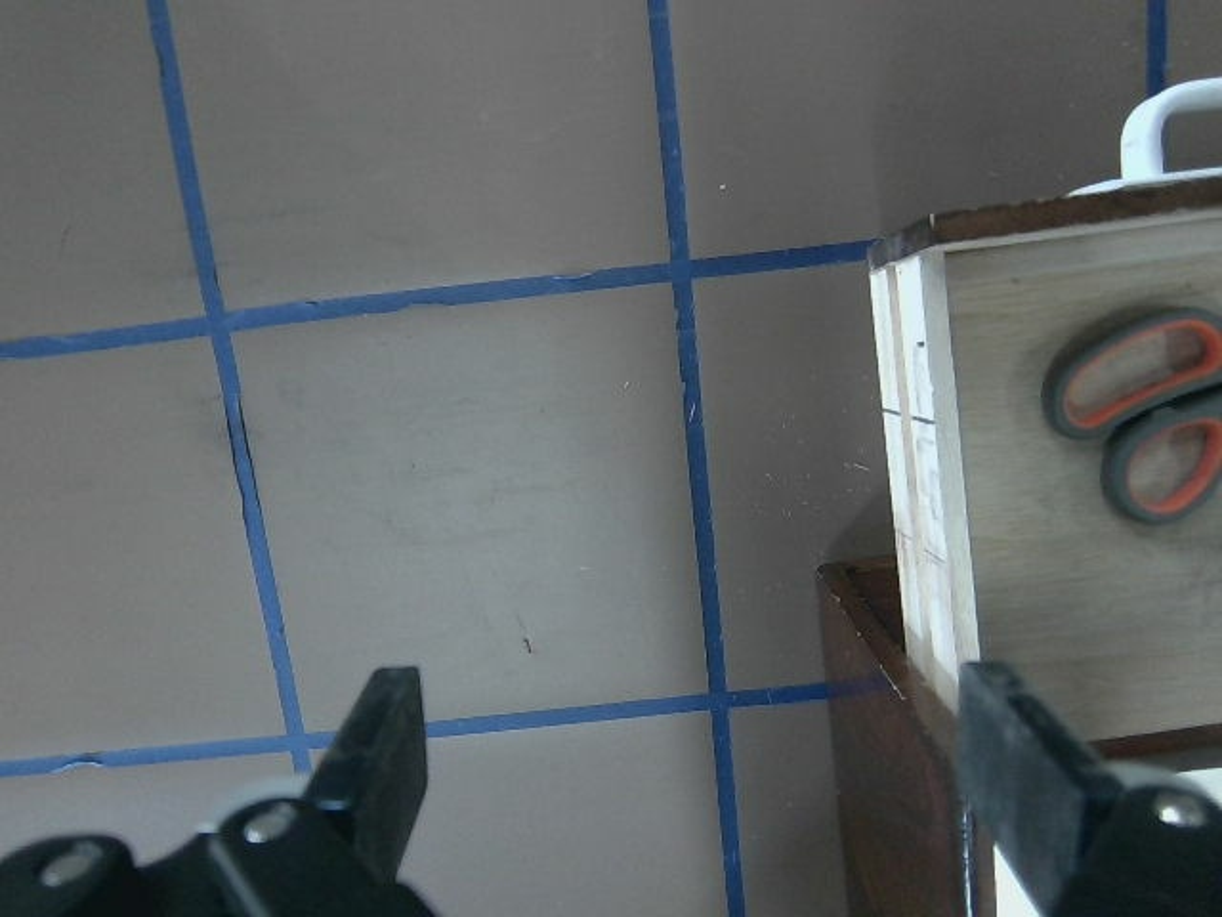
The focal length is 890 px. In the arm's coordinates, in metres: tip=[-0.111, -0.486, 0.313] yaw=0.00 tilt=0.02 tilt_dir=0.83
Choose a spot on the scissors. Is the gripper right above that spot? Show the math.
Scissors: at (1142, 386)
Spot straight below the gripper: (653, 418)
Offset right in the image ≈ 0.184 m
Offset up in the image ≈ 0.027 m
Image right, in the arm's axes = (cos(yaw), sin(yaw)) = (cos(0.00), sin(0.00)) = (1.000, 0.000)
Image up, in the arm's axes = (-sin(yaw), cos(yaw)) = (0.000, 1.000)
Move = offset right * image right + offset up * image up = 0.184 * (1.000, 0.000) + 0.027 * (0.000, 1.000) = (0.184, 0.027) m
Goal = tip + move = (-0.111, -0.486) + (0.184, 0.027) = (0.073, -0.459) m
Distance to move = sqrt(0.184^2 + 0.027^2) = 0.186 m
Lined up (within 0.02 m)? 0.186 >= 0.02, so no
